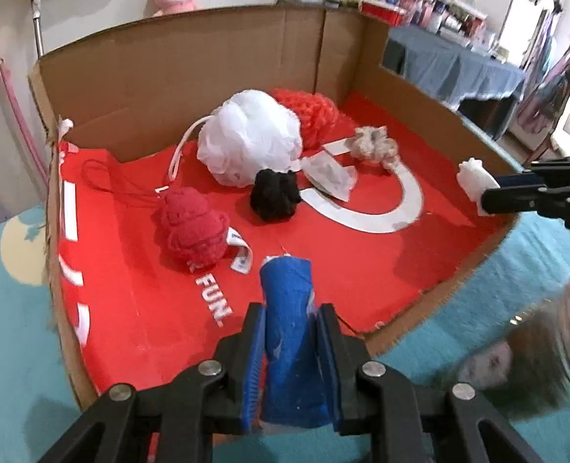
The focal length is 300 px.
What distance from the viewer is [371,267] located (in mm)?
221

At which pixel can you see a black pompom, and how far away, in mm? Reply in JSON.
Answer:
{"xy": [275, 193], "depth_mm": 219}

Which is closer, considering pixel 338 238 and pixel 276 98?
pixel 338 238

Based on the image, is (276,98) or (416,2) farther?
(416,2)

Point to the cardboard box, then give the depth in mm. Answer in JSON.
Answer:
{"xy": [191, 54], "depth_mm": 230}

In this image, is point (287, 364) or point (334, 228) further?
point (334, 228)

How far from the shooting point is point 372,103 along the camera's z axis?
349 mm

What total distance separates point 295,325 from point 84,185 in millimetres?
204

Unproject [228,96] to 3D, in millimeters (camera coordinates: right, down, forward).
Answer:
(-59, -140, 287)

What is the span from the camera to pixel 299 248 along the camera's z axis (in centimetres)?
22.4

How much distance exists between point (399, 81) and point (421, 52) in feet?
1.76

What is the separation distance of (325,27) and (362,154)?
0.15 meters

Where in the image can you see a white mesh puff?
(251,141)

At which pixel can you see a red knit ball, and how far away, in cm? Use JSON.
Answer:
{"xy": [191, 225], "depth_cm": 19.3}

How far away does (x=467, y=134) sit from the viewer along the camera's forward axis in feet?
0.83

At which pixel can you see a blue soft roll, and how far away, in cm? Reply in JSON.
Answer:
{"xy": [289, 328], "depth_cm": 11.4}

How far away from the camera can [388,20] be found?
83.3cm

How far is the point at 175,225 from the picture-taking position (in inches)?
7.71

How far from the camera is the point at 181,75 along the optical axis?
0.24m

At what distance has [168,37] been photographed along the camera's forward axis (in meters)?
0.21

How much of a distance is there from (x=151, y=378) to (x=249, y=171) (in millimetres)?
168

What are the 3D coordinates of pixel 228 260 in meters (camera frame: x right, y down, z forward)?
(-0.041, 0.021, 0.213)
